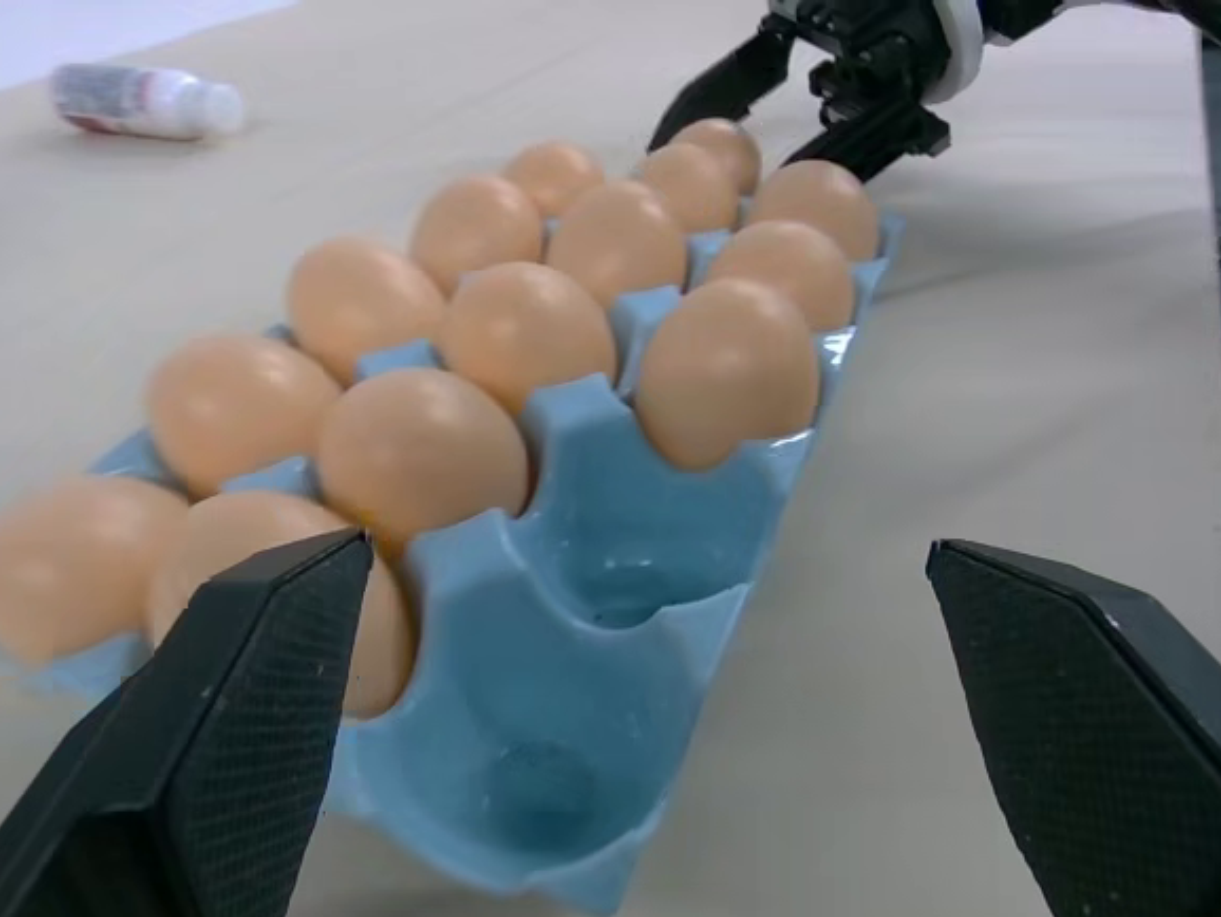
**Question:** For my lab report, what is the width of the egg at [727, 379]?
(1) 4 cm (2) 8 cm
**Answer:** (1)

